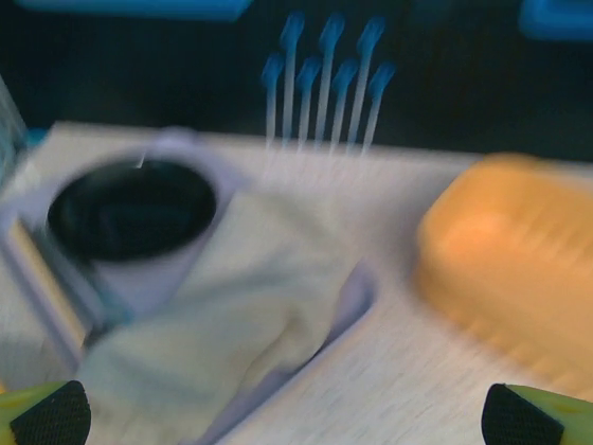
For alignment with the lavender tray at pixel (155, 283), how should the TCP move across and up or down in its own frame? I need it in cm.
10.6cm left / 10.0cm down

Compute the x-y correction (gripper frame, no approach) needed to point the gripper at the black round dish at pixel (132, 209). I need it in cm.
14.0cm left / 6.2cm down

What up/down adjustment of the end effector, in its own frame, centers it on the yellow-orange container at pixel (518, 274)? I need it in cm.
10.1cm down

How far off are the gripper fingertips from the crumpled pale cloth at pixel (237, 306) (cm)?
17.6cm

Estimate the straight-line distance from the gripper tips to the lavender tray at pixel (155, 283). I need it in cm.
26.2cm

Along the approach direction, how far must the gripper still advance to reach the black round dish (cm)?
28.3cm

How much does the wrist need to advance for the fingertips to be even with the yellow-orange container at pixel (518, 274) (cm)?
23.8cm

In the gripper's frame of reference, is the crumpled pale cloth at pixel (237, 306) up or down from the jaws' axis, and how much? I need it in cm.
7.9cm down

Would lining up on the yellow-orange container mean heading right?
yes

